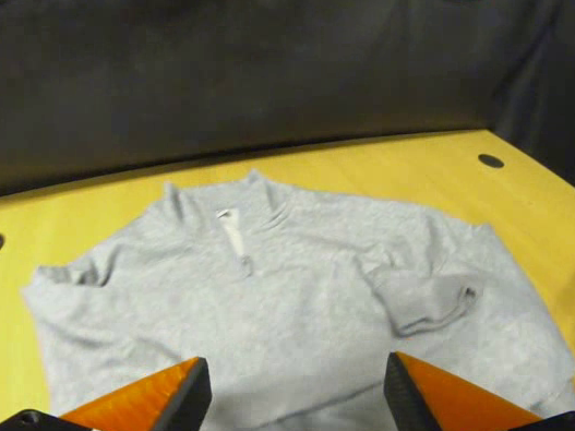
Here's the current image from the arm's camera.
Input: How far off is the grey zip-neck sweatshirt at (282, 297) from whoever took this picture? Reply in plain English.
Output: The camera depth at the grey zip-neck sweatshirt at (282, 297) is 315 mm.
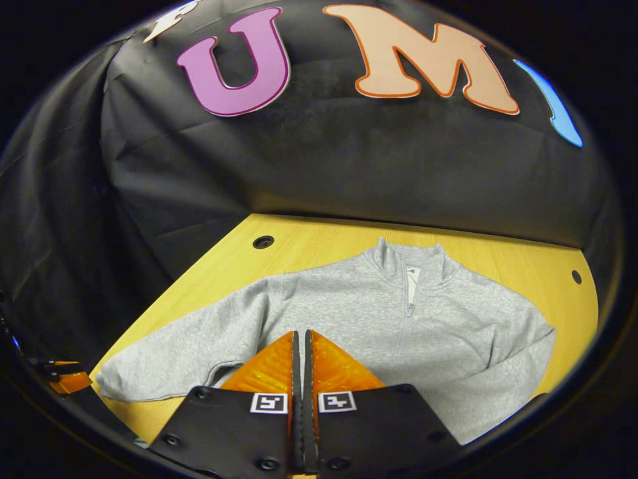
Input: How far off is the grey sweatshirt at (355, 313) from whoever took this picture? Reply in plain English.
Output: The camera depth at the grey sweatshirt at (355, 313) is 306 mm.
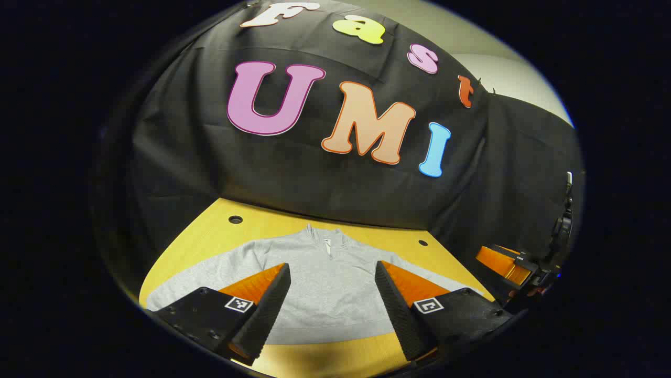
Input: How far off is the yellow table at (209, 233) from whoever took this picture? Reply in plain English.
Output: The camera depth at the yellow table at (209, 233) is 392 mm.
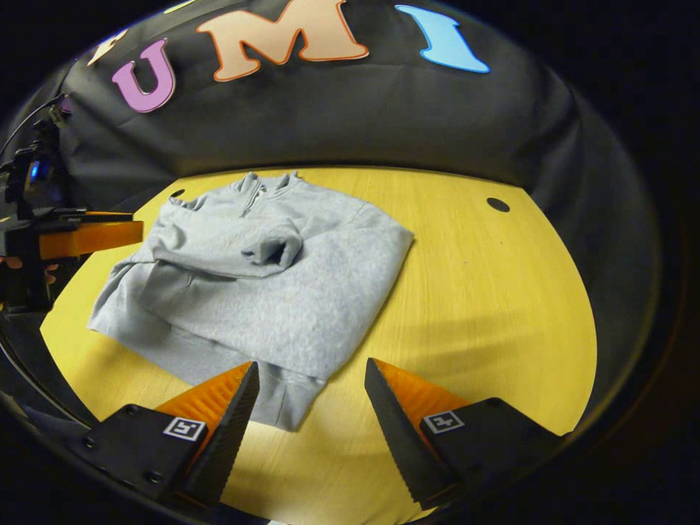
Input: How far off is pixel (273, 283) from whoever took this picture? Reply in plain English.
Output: The camera depth at pixel (273, 283) is 247 mm.
